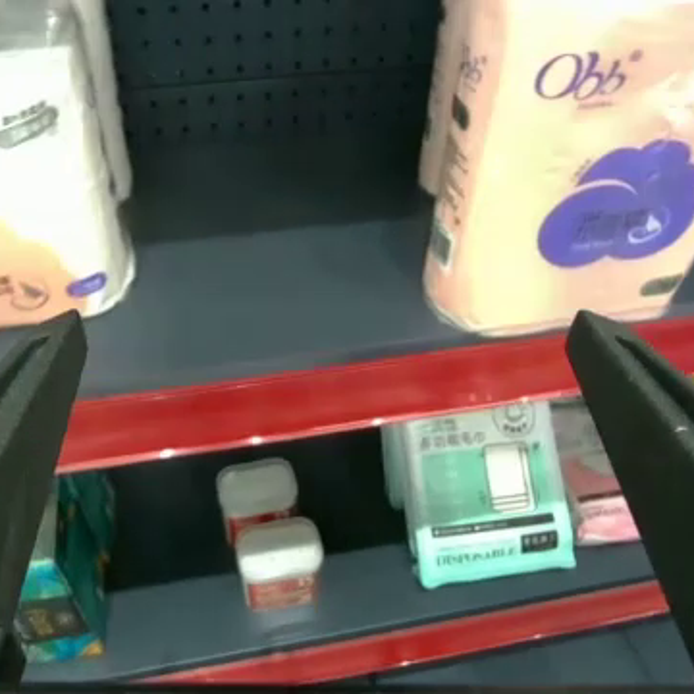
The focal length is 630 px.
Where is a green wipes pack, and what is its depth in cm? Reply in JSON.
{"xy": [486, 509], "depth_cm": 68.5}
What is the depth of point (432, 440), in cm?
66.6
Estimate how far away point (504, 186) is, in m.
0.314
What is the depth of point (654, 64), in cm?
26.3
